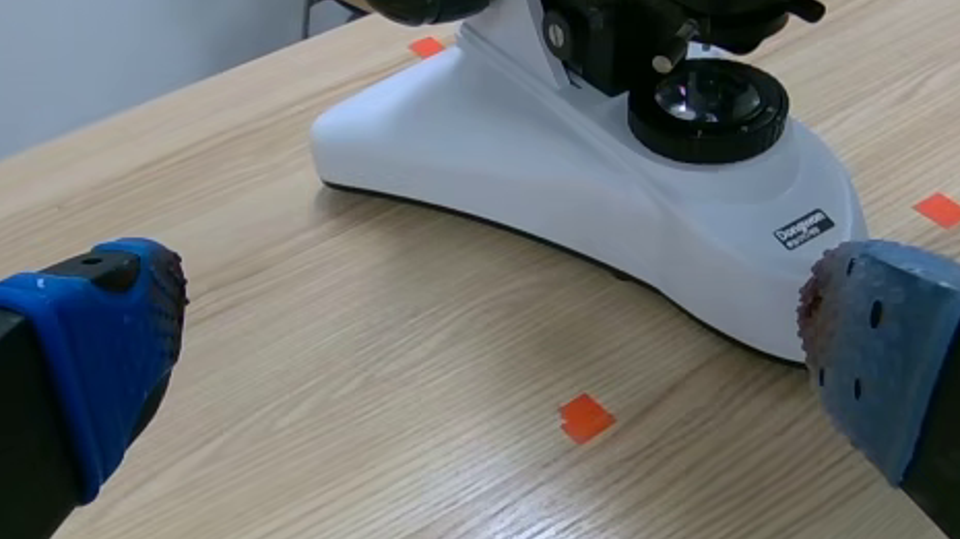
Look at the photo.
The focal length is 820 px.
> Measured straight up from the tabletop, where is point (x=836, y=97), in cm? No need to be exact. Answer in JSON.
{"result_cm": 0}
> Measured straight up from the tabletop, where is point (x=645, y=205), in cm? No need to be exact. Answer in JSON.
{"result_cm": 6}
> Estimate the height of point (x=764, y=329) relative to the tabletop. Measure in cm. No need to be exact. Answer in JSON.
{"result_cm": 3}
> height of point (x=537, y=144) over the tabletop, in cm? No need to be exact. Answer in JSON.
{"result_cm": 6}
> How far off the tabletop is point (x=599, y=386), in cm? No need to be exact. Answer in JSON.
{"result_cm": 0}
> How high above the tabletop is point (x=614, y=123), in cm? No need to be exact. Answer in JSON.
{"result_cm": 7}
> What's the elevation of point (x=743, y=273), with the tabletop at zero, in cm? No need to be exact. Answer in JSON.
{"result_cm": 5}
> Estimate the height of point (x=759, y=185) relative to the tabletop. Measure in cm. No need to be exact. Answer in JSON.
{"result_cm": 7}
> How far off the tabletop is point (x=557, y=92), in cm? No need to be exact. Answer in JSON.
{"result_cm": 7}
